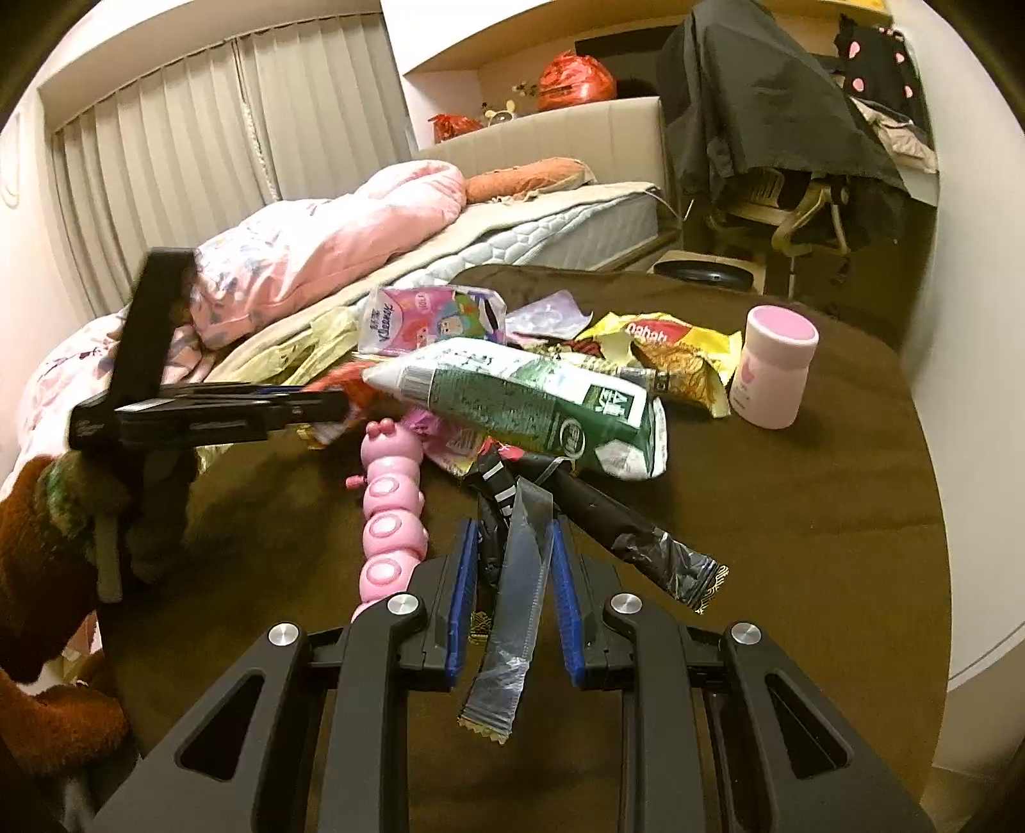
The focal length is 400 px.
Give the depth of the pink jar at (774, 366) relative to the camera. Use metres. 0.199 m
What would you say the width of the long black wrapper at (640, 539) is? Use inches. 0.6 in
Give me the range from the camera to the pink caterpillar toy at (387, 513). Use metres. 0.186 m
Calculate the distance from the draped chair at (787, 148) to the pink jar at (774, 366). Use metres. 0.833 m
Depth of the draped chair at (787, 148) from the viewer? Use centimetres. 55.2 cm
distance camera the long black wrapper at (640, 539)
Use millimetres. 120 mm
